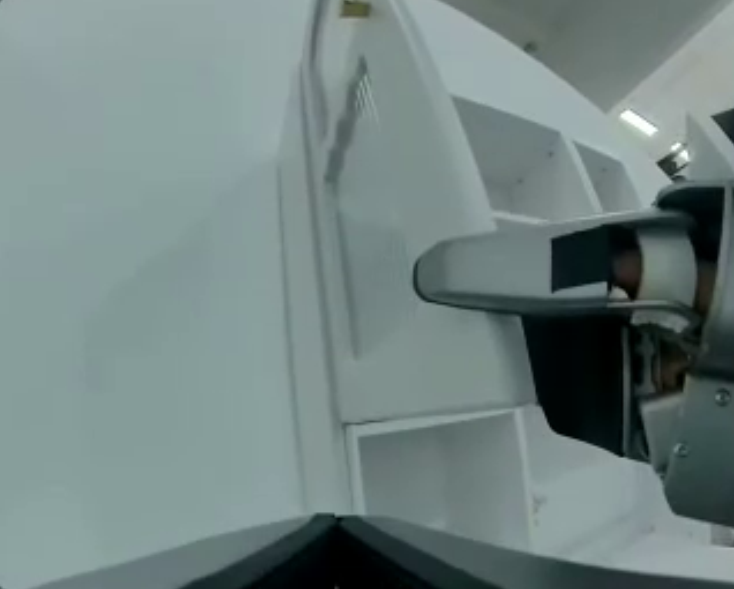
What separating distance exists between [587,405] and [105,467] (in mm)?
669

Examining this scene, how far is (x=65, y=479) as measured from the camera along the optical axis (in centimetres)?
41.3

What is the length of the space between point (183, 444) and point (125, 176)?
1.908 ft

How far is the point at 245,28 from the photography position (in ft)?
3.15

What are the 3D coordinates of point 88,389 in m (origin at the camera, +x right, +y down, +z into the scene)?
(-0.488, 0.154, 0.485)

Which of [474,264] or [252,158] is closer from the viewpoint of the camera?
[474,264]

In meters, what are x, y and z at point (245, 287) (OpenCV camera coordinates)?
(-0.232, -0.017, 0.649)

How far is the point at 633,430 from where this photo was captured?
140 millimetres

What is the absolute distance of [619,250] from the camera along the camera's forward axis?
0.11 metres

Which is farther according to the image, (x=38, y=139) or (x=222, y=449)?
(x=38, y=139)

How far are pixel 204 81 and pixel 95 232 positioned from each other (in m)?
0.51

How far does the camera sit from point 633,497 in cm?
82.4

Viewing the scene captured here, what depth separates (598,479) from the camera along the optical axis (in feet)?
2.62

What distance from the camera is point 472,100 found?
29.27 inches

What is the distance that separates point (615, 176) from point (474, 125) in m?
0.52

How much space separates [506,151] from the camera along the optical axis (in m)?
0.89

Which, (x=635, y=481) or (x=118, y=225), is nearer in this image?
(x=118, y=225)

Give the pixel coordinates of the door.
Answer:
[370,229]
